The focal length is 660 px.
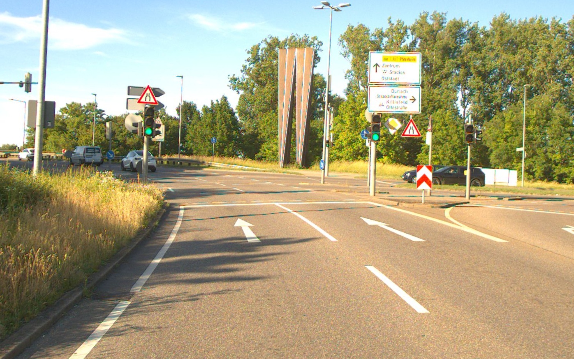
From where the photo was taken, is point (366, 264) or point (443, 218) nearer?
point (366, 264)

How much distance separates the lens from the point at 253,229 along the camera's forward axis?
48.5 feet

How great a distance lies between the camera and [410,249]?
1175cm

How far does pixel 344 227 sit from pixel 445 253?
405 cm

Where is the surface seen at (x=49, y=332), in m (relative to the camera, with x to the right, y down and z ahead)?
(-2.13, 1.31, 5.95)

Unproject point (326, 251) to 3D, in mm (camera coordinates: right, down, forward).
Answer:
(674, 1164, 11354)

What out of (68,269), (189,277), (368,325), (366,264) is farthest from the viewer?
(366,264)

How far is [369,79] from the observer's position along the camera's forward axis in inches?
1092

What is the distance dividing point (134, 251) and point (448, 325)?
21.4ft

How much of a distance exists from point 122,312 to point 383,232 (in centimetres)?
835

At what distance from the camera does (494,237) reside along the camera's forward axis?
13.8m

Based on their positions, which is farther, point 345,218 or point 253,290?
point 345,218

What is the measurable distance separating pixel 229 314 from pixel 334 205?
49.8ft

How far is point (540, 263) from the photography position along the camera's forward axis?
34.4 feet

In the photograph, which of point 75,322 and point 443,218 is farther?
point 443,218

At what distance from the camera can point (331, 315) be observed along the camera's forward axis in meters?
6.78

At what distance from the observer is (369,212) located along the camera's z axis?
1925cm

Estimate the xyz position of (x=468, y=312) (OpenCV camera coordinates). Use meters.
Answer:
(1.89, 1.31, 6.96)

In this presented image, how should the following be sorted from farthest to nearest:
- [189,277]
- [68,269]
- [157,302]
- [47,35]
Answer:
[47,35], [189,277], [68,269], [157,302]

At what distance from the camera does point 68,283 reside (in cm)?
749

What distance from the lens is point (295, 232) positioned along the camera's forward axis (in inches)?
566

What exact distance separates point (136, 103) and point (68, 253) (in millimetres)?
18914

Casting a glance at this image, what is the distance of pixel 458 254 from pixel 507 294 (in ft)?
11.0
